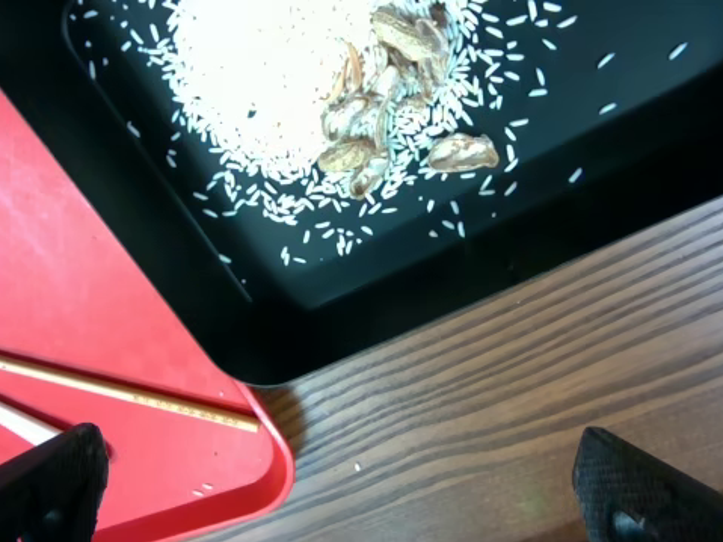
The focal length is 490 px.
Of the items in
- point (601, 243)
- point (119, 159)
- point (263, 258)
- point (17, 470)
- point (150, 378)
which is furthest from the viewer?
point (150, 378)

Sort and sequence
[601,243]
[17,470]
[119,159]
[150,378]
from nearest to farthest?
[17,470] < [601,243] < [119,159] < [150,378]

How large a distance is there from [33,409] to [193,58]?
231 mm

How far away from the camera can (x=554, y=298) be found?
23.0cm

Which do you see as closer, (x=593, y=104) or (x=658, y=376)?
(x=593, y=104)

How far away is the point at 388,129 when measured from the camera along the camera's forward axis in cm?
19.9

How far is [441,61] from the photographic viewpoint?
183 mm

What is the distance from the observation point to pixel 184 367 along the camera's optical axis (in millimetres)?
260

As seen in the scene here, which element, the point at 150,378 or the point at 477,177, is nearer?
the point at 477,177

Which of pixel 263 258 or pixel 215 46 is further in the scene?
pixel 263 258

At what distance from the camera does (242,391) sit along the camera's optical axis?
0.247m

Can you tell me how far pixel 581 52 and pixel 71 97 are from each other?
199 millimetres

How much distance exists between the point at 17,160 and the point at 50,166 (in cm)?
1.6

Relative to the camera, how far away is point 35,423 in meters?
0.282

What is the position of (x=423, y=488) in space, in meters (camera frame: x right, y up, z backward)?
(0.036, -0.127, -0.287)

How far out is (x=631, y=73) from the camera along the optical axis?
18.6 centimetres

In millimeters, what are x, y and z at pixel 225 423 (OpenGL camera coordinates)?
(-76, -85, -269)

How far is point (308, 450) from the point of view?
0.923ft

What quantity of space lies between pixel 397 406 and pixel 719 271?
16.1 centimetres

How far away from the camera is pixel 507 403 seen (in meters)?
0.258

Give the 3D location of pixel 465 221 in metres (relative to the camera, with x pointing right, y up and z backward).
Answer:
(0.045, 0.022, -0.215)

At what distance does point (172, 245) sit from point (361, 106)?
10.1 cm

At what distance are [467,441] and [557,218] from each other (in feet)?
0.442
